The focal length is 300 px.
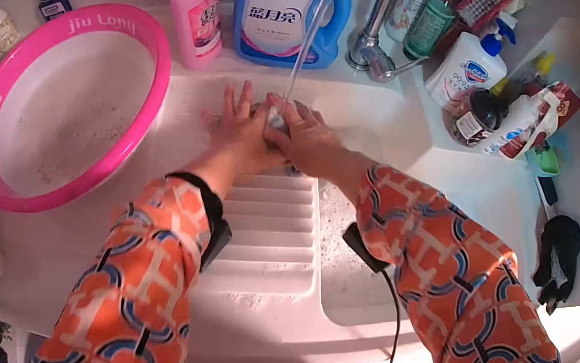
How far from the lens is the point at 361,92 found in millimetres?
573

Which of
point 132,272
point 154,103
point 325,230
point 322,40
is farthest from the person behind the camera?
point 325,230

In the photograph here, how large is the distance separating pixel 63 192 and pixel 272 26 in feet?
1.195

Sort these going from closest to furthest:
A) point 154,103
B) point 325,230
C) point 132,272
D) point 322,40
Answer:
point 132,272, point 154,103, point 322,40, point 325,230

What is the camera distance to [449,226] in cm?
24.8

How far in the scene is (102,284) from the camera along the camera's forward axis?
16.5 cm

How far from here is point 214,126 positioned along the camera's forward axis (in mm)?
437

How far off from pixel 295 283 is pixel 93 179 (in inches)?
11.04

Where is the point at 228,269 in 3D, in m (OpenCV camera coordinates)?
(-0.079, 0.116, 0.380)

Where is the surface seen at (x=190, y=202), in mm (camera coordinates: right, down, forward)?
(-88, 19, 257)

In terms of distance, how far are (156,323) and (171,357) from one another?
27 mm

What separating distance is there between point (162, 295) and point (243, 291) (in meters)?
0.190

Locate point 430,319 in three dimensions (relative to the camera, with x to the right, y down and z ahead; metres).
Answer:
(0.127, 0.117, 0.225)

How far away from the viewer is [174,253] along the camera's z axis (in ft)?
0.729

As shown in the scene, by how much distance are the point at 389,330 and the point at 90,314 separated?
0.376 metres

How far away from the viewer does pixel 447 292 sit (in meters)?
0.217

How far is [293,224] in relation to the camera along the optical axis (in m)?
0.419

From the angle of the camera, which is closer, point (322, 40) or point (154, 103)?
point (154, 103)

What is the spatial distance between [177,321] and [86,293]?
0.072m

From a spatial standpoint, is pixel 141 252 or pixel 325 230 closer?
pixel 141 252

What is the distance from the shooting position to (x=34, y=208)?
0.826 ft

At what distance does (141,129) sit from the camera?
1.010 feet
